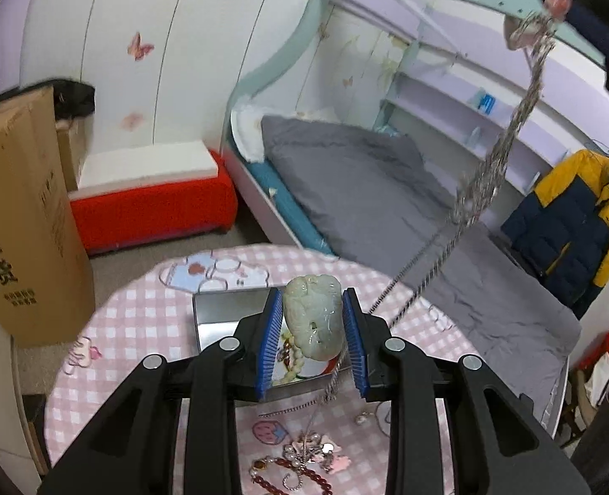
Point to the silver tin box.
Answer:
[226, 312]

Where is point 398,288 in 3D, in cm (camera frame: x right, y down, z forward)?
(14.5, 6.5, 38.2)

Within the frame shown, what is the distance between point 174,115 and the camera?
101.0 centimetres

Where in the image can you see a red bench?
[150, 207]

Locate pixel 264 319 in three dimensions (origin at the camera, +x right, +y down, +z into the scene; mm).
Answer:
(-15, 28, 97)

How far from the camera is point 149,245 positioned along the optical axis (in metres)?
1.080

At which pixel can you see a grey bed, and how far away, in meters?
[373, 189], 1.026 meters

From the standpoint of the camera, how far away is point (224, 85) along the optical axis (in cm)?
103.0

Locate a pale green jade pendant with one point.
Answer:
(312,319)

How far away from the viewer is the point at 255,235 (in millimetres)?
1340

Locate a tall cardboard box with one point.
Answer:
(17, 232)

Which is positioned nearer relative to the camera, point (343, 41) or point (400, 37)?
point (343, 41)

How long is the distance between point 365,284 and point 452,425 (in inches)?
12.41

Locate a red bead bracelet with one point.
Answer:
(289,492)

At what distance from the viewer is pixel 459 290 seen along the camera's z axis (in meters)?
0.747

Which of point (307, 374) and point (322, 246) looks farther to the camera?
point (322, 246)

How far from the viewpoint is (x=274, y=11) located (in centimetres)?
83.0

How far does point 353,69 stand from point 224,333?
160.6cm

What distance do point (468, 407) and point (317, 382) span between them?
0.169 metres

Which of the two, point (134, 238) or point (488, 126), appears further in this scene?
point (488, 126)

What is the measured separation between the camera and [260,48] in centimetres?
96.5

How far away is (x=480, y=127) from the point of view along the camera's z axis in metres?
1.140

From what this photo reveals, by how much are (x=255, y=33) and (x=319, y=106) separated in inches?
24.44
